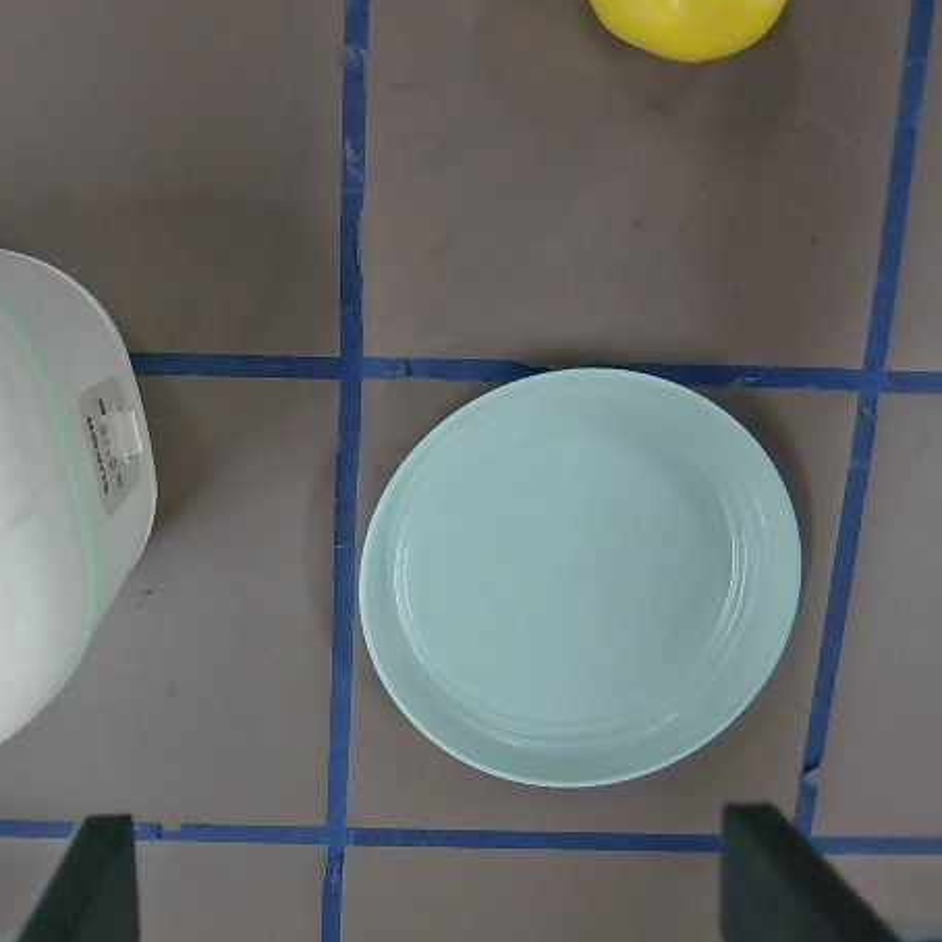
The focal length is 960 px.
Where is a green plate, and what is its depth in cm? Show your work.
Location: (579, 565)
Edges: (362, 577), (799, 577)
Apparent size = 799 − 362 = 437 px
Actual size ≈ 20.3 cm
Depth = focal length × actual size ÷ apparent size = 960 × 20.3 ÷ 437 = 44.6 cm
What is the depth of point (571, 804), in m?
0.491
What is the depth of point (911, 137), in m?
0.416
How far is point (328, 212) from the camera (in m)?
0.423
